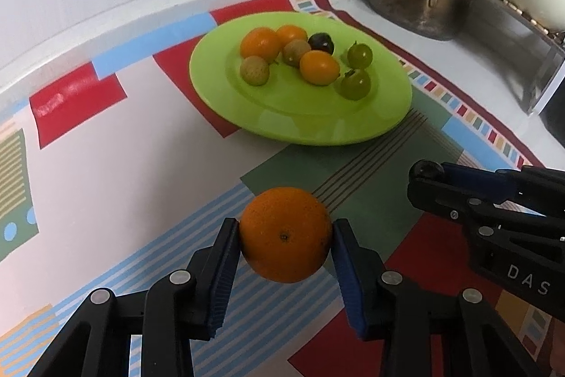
estimated width of the large orange located at <284, 228> (inches):
1.4
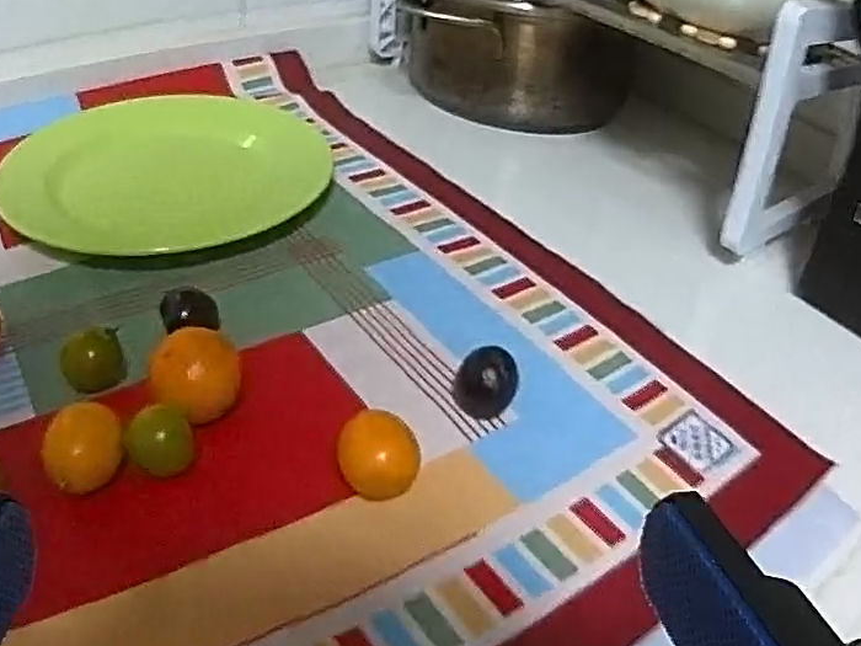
estimated width of the orange located at <376, 446> (inches):
1.2
